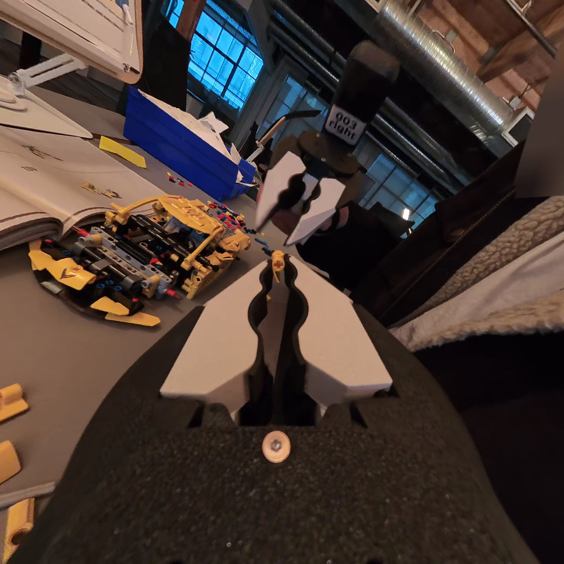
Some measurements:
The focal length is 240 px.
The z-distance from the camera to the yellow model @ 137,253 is 22.3 centimetres.
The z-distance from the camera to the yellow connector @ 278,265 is 13.4 centimetres.
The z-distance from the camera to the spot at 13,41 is 249.2 centimetres.
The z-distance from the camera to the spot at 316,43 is 435.6 centimetres.
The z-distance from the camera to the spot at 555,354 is 17.3 centimetres.
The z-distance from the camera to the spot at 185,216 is 26.2 centimetres.
